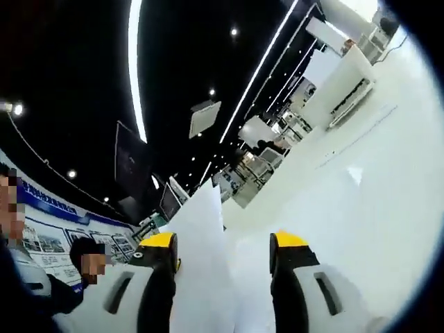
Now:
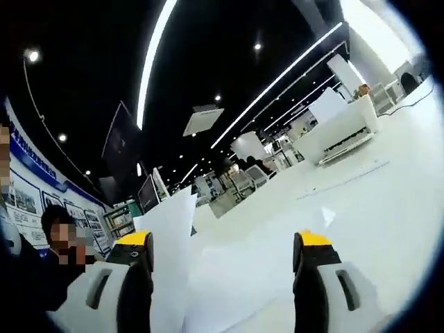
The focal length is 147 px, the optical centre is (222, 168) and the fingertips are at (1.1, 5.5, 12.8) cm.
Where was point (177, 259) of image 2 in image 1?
[211, 260]
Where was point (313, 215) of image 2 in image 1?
[340, 178]
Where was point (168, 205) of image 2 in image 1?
[190, 206]
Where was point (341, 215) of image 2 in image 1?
[368, 170]
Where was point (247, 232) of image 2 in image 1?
[277, 214]
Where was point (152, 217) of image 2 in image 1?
[177, 222]
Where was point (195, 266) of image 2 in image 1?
[234, 261]
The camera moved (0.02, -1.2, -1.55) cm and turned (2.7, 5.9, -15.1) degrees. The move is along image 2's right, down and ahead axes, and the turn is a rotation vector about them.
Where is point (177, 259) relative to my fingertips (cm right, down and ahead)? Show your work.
Match in image 1: (211, 260)
Lens distortion: too large to triangulate
Estimated depth ≈ 14.9 cm
Right of the camera ≈ -5.6 cm
Down from the camera ≈ 11.3 cm
Offset = (right, down, depth) - fingertips = (-5.6, 11.3, 14.9) - (1.1, 5.5, 12.8) = (-6.7, 5.8, 2.1) cm
Would closing now pinch that exact spot? no
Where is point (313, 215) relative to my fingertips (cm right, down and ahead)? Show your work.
Match in image 1: (340, 178)
Lens distortion: too large to triangulate
Estimated depth ≈ 23.7 cm
Right of the camera ≈ 18.0 cm
Down from the camera ≈ 9.3 cm
Offset = (right, down, depth) - fingertips = (18.0, 9.3, 23.7) - (1.1, 5.5, 12.8) = (16.9, 3.8, 10.9) cm
Would closing now pinch that exact spot? no
